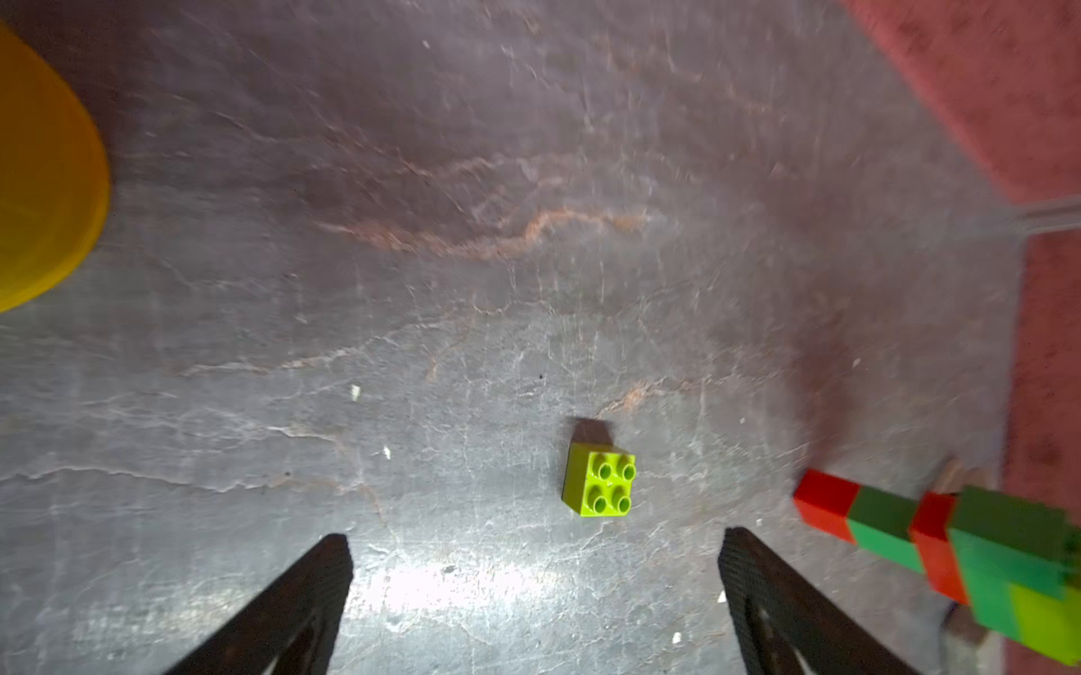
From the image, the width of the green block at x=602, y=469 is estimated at 3.6cm.
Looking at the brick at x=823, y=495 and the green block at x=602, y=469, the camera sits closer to the green block.
